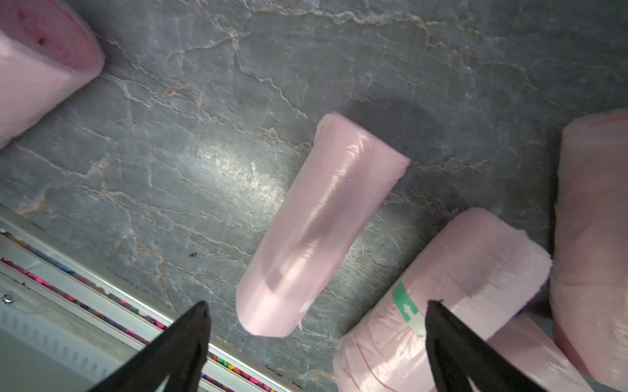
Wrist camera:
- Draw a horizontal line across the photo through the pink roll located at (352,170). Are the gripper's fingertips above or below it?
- below
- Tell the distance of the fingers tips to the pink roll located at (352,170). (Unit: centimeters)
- 6.2 centimeters
